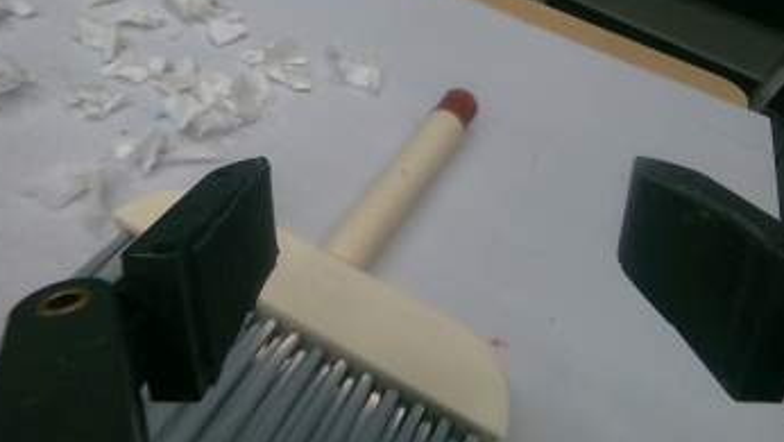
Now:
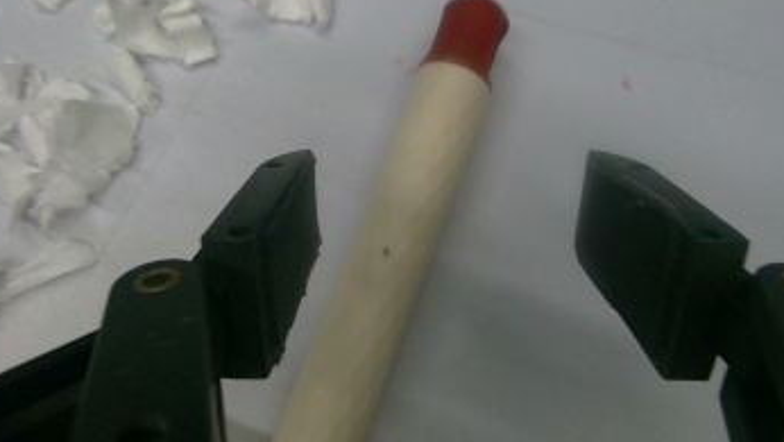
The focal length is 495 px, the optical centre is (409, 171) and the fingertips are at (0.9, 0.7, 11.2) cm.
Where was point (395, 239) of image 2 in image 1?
[408, 168]
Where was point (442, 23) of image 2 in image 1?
[444, 97]
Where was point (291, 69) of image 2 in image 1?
[353, 105]
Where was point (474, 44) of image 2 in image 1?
[461, 108]
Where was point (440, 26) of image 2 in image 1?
[443, 98]
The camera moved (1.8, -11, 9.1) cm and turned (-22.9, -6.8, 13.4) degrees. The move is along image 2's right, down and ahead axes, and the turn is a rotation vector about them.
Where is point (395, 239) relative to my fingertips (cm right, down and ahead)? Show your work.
Same point in image 1: (408, 168)
Lens distortion: small
With the camera's turn undone = (408, 168) rotated by (22.9, 6.8, -13.4) degrees = (444, -48)
Shift in y = -48 − 239 = -287 px
Pixels from centre = -48 − 171 = -219 px
Depth = (focal length × move down − pixels from centre × move ahead) ÷ shift = (495 × (-11) − (-219) × 9.1) ÷ (-287) = (-5445 − (-1992.9)) ÷ (-287) = -3452.1 ÷ (-287) = 12.0 cm
Right of the camera = (x − centre x) × depth ÷ focal length = (395 − 409) × 12.0 ÷ 495 = -0.3 cm
Down from the camera = (y − centre y) × depth ÷ focal length = (239 − 171) × 12.0 ÷ 495 = 1.6 cm
From the fingertips = (right, down, depth) − fingertips = (-0.3, 1.6, 12.0) − (0.9, 0.7, 11.2) = (-1.2, 0.9, 0.8) cm
Between the fingers? maybe
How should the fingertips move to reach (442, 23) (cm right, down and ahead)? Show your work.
Same point in image 1: (444, 97)
Lens distortion: small
With the camera's turn undone = (444, 97) rotated by (22.9, 6.8, -13.4) degrees = (467, -148)
Shift in y = -148 − 23 = -171 px
Pixels from centre = -148 − 171 = -319 px
Depth = (focal length × move down − pixels from centre × move ahead) ÷ shift = (495 × (-11) − (-319) × 9.1) ÷ (-171) = (-5445 − (-2902.9)) ÷ (-171) = -2542.1 ÷ (-171) = 14.9 cm
Right of the camera = (x − centre x) × depth ÷ focal length = (442 − 409) × 14.9 ÷ 495 = 1.0 cm
Down from the camera = (y − centre y) × depth ÷ focal length = (23 − 171) × 14.9 ÷ 495 = -4.5 cm
From the fingertips = (right, down, depth) − fingertips = (1.0, -4.5, 14.9) − (0.9, 0.7, 11.2) = (0.1, -5.2, 3.7) cm
Between the fingers? no
